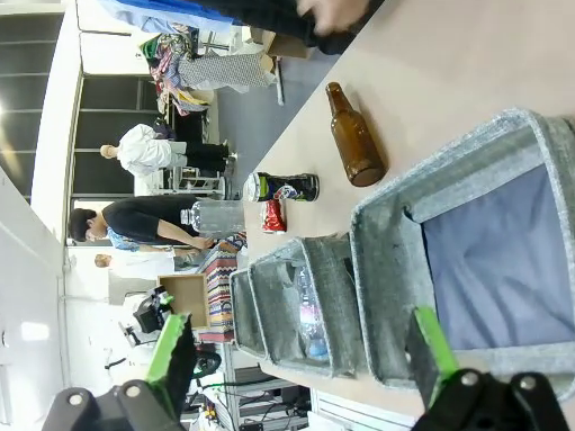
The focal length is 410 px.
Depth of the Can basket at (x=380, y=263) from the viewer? around 495 mm
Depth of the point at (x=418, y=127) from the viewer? around 495 mm
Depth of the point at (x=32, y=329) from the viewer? around 3865 mm
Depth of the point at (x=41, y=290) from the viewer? around 4383 mm
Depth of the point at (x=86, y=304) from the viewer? around 5544 mm
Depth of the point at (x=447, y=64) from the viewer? around 434 mm
